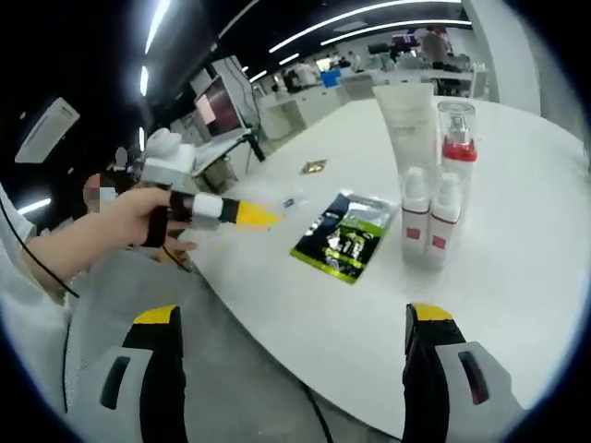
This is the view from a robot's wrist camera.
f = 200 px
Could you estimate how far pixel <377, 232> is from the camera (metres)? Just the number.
0.259
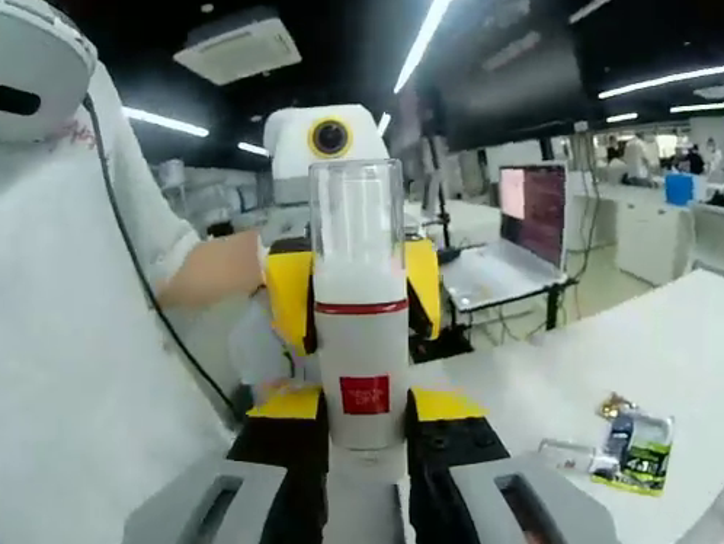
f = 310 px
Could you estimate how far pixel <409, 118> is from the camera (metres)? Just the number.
1.419
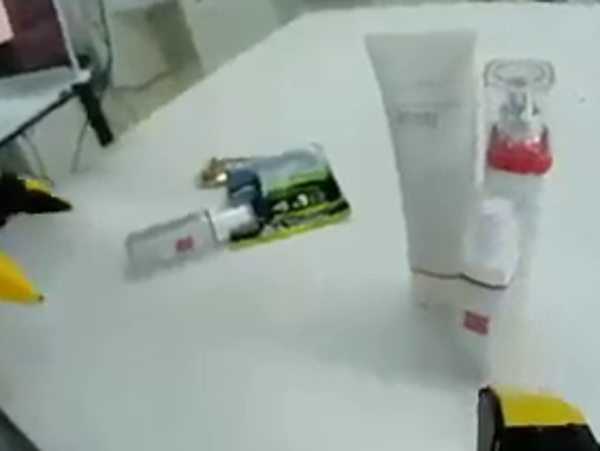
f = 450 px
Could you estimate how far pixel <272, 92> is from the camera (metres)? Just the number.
0.729
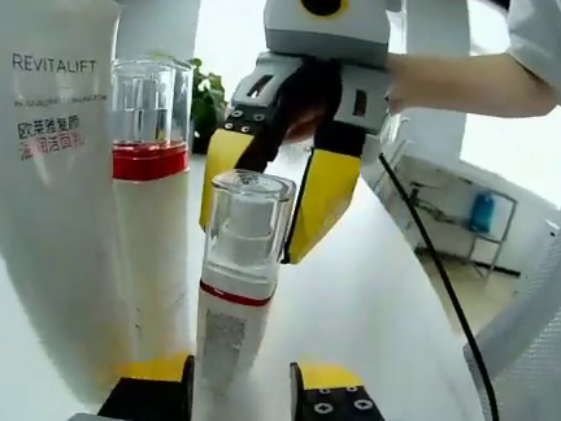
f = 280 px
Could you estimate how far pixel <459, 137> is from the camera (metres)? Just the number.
2.016
